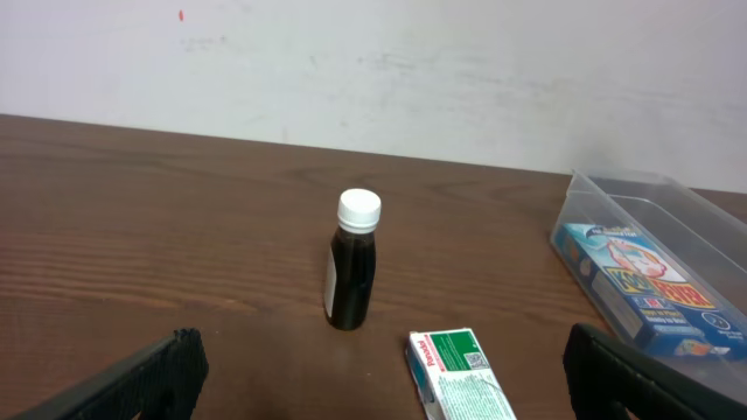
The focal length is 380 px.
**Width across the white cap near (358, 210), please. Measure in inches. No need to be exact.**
I'd say 1 in.

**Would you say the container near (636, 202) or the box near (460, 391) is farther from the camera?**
The container is farther.

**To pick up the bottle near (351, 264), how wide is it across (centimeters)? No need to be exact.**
That'd be about 3 cm.

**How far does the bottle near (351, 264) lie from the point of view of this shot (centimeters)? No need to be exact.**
The bottle near (351, 264) sits about 28 cm away.

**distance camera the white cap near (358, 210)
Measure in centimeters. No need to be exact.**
Depth: 26 cm.

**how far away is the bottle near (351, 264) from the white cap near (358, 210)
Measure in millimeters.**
~43 mm

